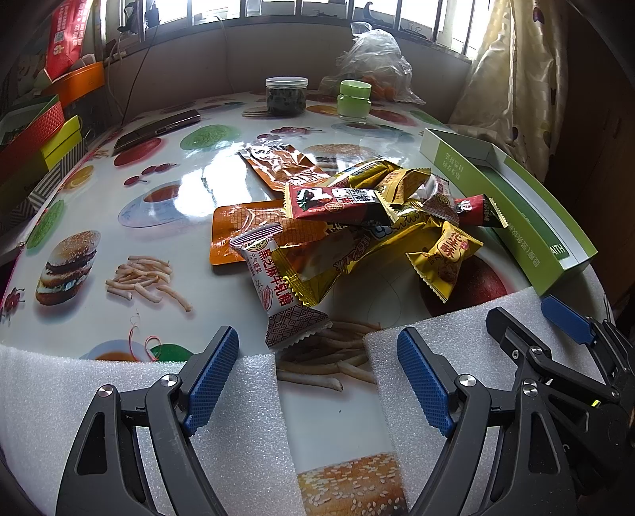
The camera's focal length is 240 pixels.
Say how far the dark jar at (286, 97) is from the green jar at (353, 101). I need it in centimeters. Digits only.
10.8
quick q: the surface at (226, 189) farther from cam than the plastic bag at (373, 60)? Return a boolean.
false
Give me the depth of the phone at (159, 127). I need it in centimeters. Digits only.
29.5
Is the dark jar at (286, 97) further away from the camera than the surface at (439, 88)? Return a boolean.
false
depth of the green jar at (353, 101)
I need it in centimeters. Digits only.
31.2
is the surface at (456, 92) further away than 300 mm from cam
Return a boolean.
true
